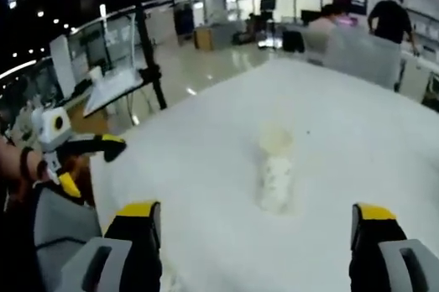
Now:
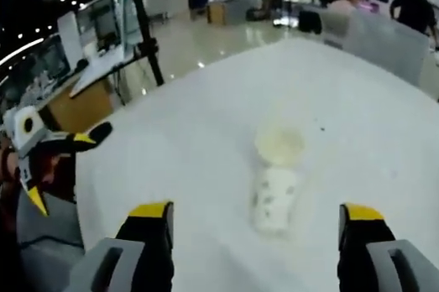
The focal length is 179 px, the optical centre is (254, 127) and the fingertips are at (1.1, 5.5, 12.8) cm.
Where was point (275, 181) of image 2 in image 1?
[276, 166]
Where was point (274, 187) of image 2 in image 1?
[275, 171]
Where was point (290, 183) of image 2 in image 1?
[287, 167]
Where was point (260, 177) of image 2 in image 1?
[264, 165]
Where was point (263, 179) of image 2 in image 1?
[267, 166]
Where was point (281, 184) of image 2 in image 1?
[280, 168]
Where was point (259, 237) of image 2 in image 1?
[267, 214]
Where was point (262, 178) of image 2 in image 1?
[265, 165]
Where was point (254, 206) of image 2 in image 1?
[261, 188]
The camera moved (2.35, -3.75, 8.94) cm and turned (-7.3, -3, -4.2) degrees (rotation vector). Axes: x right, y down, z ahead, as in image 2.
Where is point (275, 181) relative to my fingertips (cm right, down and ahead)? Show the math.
In image 1: (276, 166)
Lens distortion: small
Corrected for the turn = (276, 166) rotated by (7.3, 3, 4.2) degrees = (283, 145)
Parallax in y = 145 - 181 = -36 px
Pixels from centre = 145 - 127 = 18 px
Depth = (focal length * move down - pixels from centre * move ahead) / parallax = (179 * (-3.75) - 18 * 8.94) / (-36) = (-671.25 - 160.92) / (-36) = -832.17 / (-36) = 23.1 cm
Right of the camera ≈ 2.9 cm
Down from the camera ≈ 7.3 cm
Offset = (right, down, depth) - fingertips = (2.9, 7.3, 23.1) - (1.1, 5.5, 12.8) = (1.8, 1.8, 10.3) cm
Between the fingers? no
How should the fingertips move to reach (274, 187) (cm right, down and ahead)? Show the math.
In image 1: (275, 171)
Lens distortion: small
Corrected for the turn = (275, 171) rotated by (7.3, 3, 4.2) degrees = (282, 149)
Parallax in y = 149 - 187 = -38 px
Pixels from centre = 149 - 127 = 22 px
Depth = (focal length * move down - pixels from centre * move ahead) / parallax = (179 * (-3.75) - 22 * 8.94) / (-38) = (-671.25 - 196.68) / (-38) = -867.93 / (-38) = 22.8 cm
Right of the camera ≈ 2.7 cm
Down from the camera ≈ 8.1 cm
Offset = (right, down, depth) - fingertips = (2.7, 8.1, 22.8) - (1.1, 5.5, 12.8) = (1.6, 2.6, 10.0) cm
Between the fingers? no
